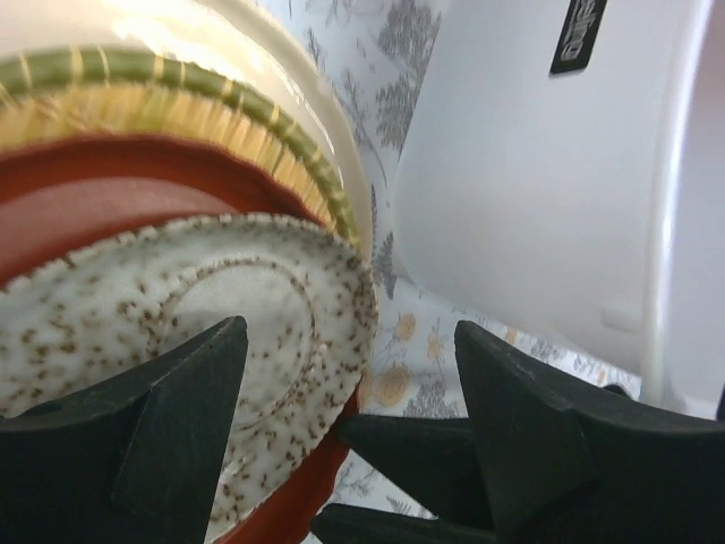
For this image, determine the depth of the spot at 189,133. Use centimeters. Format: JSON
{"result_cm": 14.8}
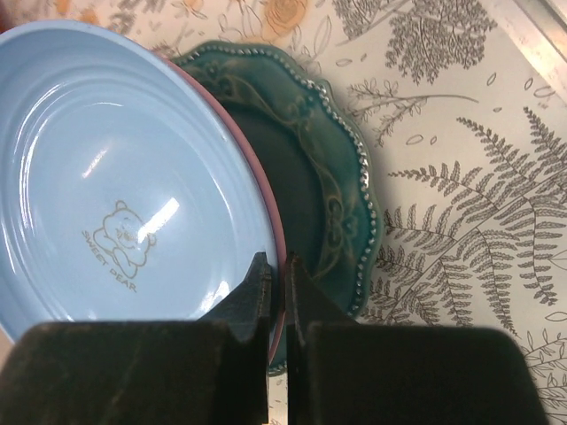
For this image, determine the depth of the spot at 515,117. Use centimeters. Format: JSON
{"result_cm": 16.2}
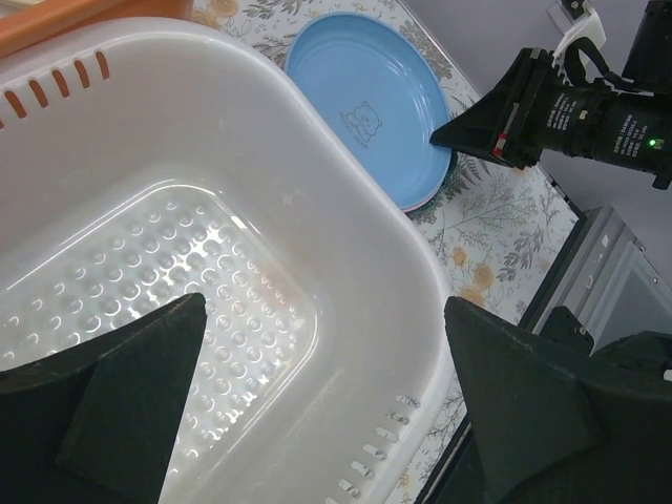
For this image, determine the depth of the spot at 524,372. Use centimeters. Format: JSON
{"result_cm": 9.1}
